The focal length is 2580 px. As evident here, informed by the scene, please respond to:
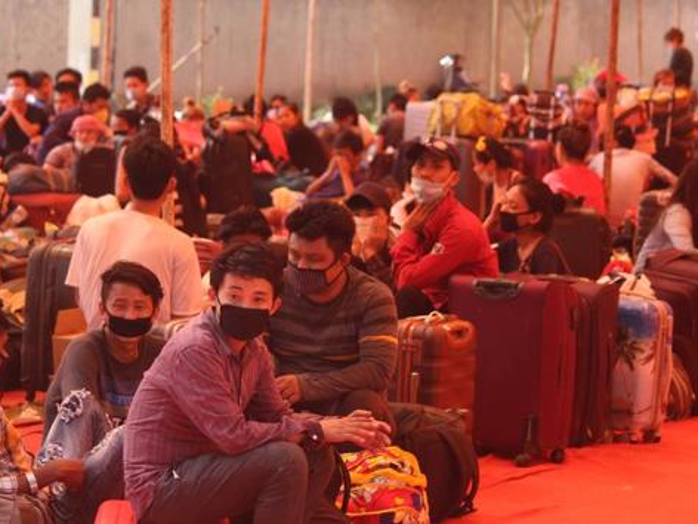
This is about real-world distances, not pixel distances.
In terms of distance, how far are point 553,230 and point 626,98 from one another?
295 inches

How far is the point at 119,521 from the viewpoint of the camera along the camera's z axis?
681 centimetres

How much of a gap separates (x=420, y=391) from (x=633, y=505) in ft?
2.91

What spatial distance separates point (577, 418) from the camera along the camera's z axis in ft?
34.2

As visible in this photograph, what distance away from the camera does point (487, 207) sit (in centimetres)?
1873

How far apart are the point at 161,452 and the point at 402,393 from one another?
9.19ft

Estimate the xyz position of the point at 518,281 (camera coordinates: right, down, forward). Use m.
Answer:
(0.66, 0.08, 10.00)

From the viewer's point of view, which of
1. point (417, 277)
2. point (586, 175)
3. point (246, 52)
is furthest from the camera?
point (246, 52)

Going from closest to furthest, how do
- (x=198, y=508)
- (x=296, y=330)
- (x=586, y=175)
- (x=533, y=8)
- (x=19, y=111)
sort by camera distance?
(x=198, y=508), (x=296, y=330), (x=586, y=175), (x=19, y=111), (x=533, y=8)

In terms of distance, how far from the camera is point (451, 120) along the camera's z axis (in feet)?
65.4

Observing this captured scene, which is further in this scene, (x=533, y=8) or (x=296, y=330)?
(x=533, y=8)

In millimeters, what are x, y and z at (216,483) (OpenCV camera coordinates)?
(-350, 584, 6818)

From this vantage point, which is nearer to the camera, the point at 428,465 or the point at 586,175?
the point at 428,465

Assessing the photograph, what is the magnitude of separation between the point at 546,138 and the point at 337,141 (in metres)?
3.92

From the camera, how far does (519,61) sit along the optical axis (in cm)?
4257

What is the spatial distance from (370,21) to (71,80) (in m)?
17.1

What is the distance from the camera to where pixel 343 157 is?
17593mm

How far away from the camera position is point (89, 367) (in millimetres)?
7870

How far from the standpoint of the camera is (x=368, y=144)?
76.6 feet

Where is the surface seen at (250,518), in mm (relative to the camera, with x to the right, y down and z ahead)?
(-270, 704, 7084)

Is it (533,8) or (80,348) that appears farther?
(533,8)

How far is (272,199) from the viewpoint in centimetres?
1837

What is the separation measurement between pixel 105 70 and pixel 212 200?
4.24 m
